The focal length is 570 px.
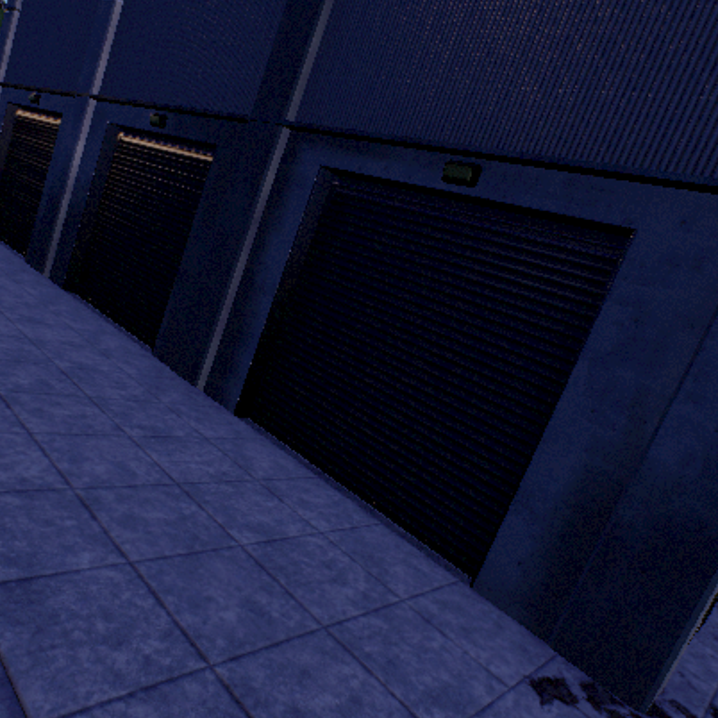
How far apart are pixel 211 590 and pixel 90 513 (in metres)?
1.42

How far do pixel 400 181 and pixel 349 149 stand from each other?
49.4 inches

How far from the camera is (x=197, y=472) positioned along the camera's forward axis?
691 centimetres

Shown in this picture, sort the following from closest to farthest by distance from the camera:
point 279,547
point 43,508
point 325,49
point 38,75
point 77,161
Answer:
point 43,508 < point 279,547 < point 325,49 < point 77,161 < point 38,75

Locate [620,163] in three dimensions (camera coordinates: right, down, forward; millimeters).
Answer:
(2820, -2124, 6616)

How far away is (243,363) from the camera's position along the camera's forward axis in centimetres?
996

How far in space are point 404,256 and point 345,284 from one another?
1125mm

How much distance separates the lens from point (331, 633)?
4.88 metres

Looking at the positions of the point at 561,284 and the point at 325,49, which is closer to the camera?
the point at 561,284

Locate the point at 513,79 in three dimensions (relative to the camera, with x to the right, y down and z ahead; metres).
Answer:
(1.90, -3.50, 7.52)

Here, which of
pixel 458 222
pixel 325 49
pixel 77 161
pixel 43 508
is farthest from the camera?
pixel 77 161

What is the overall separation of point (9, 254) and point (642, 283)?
16881 mm

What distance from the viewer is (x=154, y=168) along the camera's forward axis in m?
13.2

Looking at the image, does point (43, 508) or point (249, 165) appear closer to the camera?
point (43, 508)

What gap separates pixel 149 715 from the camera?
10.9ft

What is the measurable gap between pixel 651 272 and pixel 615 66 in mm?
2420

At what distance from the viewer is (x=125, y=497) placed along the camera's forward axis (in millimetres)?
5663

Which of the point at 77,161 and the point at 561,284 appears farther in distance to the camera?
the point at 77,161

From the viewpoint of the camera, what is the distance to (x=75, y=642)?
11.9ft

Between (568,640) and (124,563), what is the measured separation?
4.55 m

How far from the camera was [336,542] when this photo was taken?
6.58 m

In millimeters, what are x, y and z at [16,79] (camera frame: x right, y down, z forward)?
(-11635, -9469, 18636)

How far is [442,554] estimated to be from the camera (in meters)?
7.62
